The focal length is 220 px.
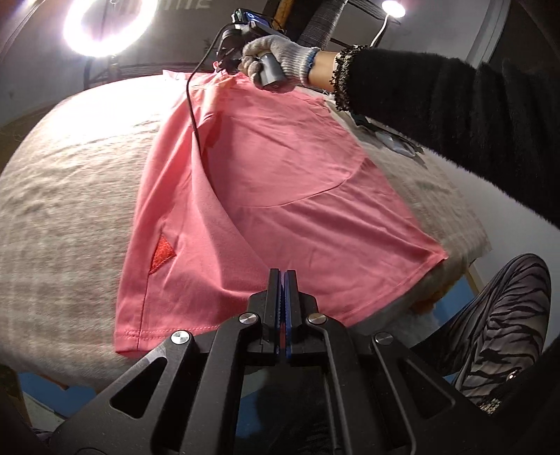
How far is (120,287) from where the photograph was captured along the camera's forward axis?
0.372ft

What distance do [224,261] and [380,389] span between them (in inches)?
4.72

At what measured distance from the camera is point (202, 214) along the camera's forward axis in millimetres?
161

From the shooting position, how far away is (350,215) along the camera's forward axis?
0.228 m

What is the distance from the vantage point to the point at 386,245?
0.716 ft

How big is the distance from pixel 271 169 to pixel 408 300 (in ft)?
0.701

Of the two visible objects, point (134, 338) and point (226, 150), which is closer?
point (134, 338)

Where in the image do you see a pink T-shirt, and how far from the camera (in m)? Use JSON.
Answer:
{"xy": [280, 181], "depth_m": 0.233}

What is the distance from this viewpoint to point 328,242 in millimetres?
200

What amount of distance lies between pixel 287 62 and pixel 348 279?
0.290 metres

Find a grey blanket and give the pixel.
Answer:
(70, 196)

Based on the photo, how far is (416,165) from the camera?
451mm

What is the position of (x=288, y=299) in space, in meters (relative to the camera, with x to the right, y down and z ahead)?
(0.004, 0.034, 0.094)

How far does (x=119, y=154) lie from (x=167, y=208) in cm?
13.0

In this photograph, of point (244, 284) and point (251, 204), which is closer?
point (244, 284)

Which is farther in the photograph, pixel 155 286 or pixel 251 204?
pixel 251 204

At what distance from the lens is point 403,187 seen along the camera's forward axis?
330 mm

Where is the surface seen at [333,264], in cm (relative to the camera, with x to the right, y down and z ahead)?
(4.7, 3.6, 18.6)

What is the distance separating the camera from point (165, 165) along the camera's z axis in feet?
0.635
